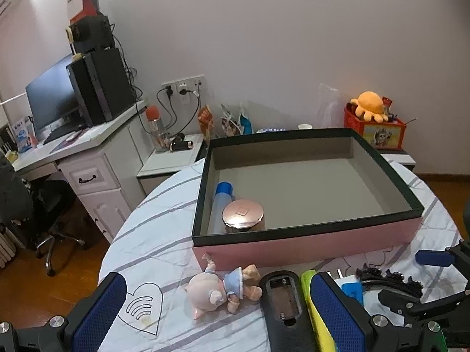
If the photo were rotated 90 degrees clockwise, which would be further left: the round rose-gold jar or the black remote?
A: the black remote B: the round rose-gold jar
A
A tool is carried from the black remote straight over to the pig doll. Does it head left or right in the picture?
A: left B: right
A
To grab the pig doll from the side while staying clear of the black remote, approach from its right or left side, camera's view?
A: left B: right
A
